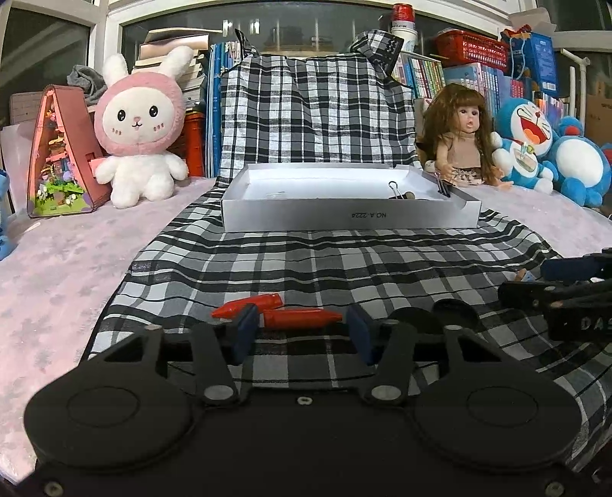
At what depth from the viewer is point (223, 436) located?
4.5 cm

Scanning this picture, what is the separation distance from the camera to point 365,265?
22.7cm

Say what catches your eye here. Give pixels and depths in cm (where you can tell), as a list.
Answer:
- white shallow box [350, 212]: 29.1 cm
- checked cloth [306, 263]: 23.6 cm
- doll [463, 133]: 50.7 cm
- triangular toy house [57, 152]
- pink rabbit plush [138, 129]: 38.0 cm

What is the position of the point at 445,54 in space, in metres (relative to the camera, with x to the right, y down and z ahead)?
(0.406, -0.533, 0.614)

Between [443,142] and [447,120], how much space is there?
0.051 metres

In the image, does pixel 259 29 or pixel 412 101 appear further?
pixel 259 29

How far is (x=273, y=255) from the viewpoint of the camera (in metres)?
0.249

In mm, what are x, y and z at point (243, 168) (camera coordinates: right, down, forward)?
(-99, -118, 451)

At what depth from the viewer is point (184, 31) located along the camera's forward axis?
0.459 m

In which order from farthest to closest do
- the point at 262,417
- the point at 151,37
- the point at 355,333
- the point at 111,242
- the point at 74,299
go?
the point at 151,37 > the point at 111,242 > the point at 74,299 > the point at 355,333 > the point at 262,417

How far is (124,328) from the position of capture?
144mm

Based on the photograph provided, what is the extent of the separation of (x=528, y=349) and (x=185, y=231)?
31.0 centimetres

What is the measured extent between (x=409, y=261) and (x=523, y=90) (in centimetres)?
80.5

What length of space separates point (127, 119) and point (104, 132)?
0.170 ft

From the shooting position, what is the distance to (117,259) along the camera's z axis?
0.243 meters

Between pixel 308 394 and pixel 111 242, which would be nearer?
pixel 308 394

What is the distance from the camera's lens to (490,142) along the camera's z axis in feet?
1.692

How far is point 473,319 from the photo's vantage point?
159 millimetres
